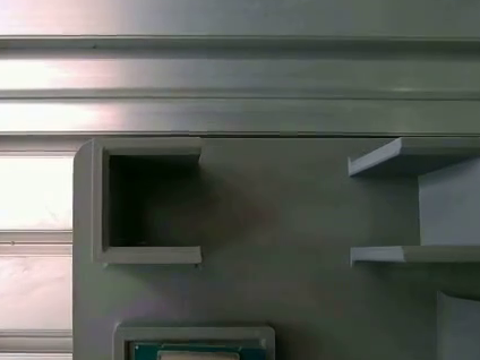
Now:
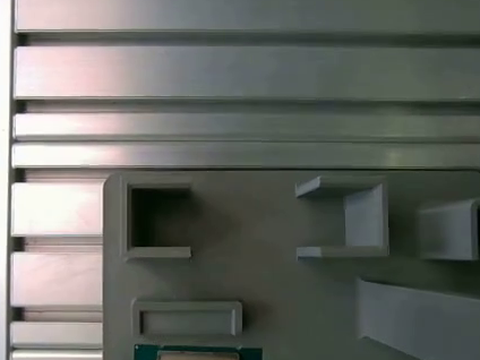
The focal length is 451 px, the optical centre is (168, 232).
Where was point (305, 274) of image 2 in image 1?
[363, 287]
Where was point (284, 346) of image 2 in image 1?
out of view
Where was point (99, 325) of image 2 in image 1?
[67, 357]
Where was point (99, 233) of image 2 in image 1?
[68, 227]
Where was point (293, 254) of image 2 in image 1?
[346, 257]
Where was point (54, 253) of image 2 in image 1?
[6, 255]
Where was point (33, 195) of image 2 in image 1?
out of view
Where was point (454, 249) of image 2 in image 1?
out of view
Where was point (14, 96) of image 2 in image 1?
out of view
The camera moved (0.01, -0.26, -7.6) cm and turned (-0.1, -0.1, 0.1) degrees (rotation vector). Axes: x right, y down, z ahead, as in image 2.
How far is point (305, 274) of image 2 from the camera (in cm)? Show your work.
Match in image 1: (363, 287)
Lens distortion: small
Corrected for the turn = (363, 287) rotated by (0.1, 0.1, -0.1) degrees = (364, 286)
Disparity in x = 364 - 305 = 59 px
Pixels from centre = 364 - 168 = 196 px
Depth = (focal length * move right - pixels from centre * move ahead) / disparity = (451 * 0.01 - 196 * (-7.6)) / 59 = (4.51 - (-1489.6)) / 59 = 1494.11 / 59 = 25.3 cm
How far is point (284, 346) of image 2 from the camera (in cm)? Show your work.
Match in image 1: out of view, so can't triangulate
Depth by eye: about 24.8 cm
